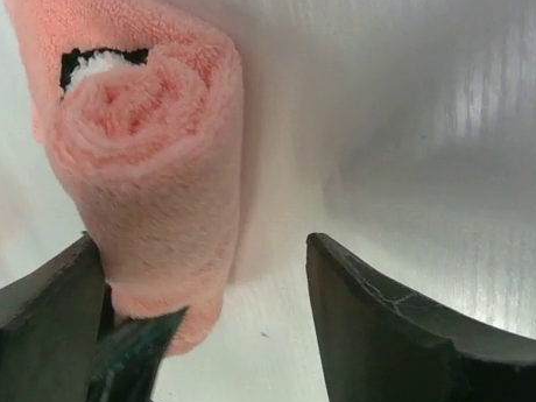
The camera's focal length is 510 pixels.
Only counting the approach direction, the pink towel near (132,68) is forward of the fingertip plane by 3.3 cm.
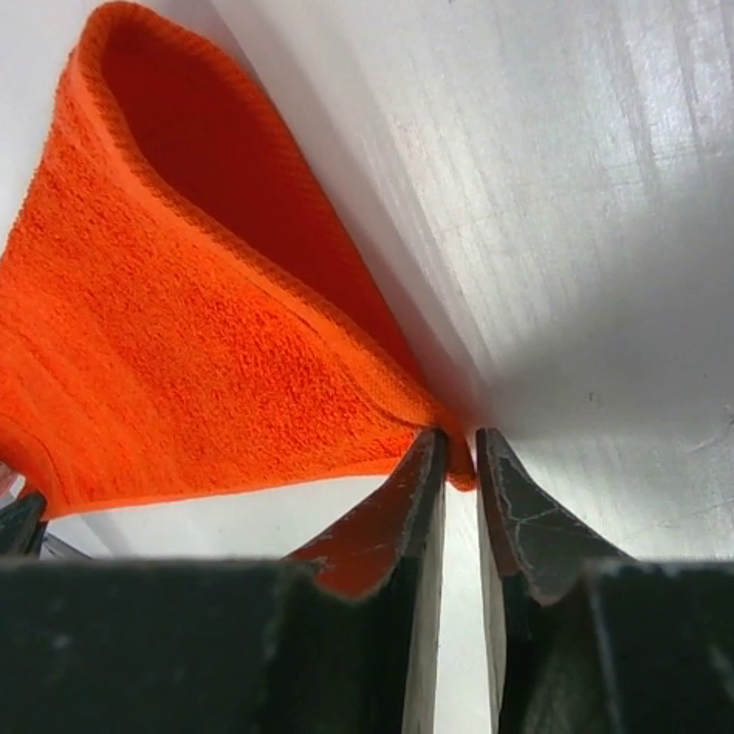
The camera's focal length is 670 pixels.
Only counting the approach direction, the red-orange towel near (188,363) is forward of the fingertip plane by 4.5 cm.
